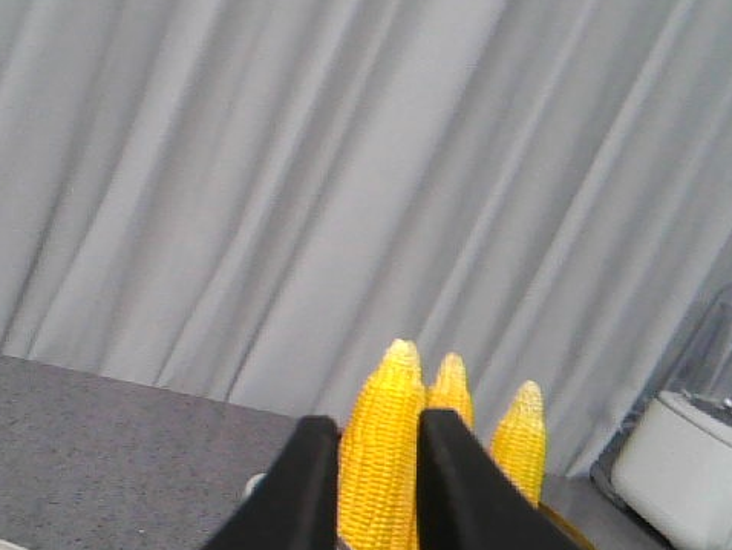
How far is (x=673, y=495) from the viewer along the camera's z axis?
0.996m

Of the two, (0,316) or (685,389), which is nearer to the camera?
(0,316)

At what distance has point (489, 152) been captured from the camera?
88.1 cm

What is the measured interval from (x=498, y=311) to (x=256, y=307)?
318mm

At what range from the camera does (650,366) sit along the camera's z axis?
108.1cm

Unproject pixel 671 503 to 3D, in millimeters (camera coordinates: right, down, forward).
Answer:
(400, 299, 996)

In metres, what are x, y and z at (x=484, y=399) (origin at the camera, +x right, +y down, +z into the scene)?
(0.157, 0.165, 1.001)

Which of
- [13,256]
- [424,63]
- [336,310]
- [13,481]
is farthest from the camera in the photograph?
[336,310]

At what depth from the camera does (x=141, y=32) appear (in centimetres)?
72.8

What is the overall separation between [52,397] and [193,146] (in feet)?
0.932

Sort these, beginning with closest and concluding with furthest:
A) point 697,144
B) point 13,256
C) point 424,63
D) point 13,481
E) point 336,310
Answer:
point 13,481 < point 13,256 < point 424,63 < point 336,310 < point 697,144

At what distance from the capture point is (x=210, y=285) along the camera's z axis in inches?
31.92

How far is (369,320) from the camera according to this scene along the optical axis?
0.919m

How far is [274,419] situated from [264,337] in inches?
4.27

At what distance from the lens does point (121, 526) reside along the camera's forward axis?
23.67 inches

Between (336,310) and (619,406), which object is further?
(619,406)

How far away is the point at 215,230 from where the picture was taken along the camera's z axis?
2.657ft

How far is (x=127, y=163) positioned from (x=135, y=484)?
30.0 centimetres

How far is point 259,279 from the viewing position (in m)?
0.844

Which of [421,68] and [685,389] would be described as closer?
[421,68]

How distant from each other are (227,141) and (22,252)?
0.227 metres

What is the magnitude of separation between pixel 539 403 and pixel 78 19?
1.724ft

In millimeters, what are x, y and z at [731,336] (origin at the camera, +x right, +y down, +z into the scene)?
(504, 85, 1048)
